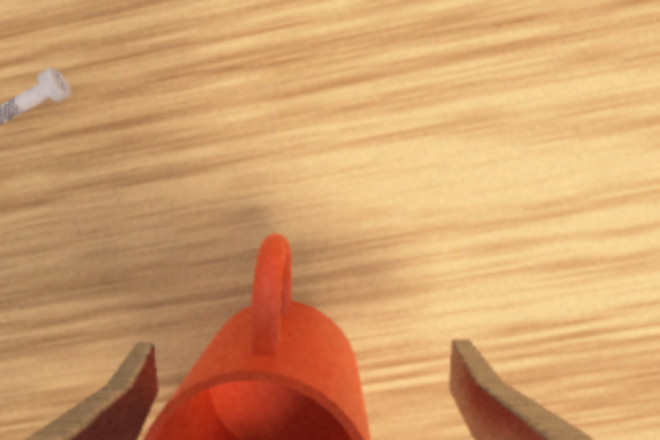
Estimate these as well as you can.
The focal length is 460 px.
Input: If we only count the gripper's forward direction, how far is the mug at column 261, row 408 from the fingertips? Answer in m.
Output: 0.050 m from the fingertips.
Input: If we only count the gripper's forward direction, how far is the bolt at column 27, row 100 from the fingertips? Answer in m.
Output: 0.084 m from the fingertips.
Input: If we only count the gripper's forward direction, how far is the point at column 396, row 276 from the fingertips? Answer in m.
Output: 0.065 m from the fingertips.
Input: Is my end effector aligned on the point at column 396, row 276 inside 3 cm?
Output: no
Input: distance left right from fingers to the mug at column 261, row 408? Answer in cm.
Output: About 1.8 cm left.
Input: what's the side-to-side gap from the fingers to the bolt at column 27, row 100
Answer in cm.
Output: Close to 13.1 cm left.
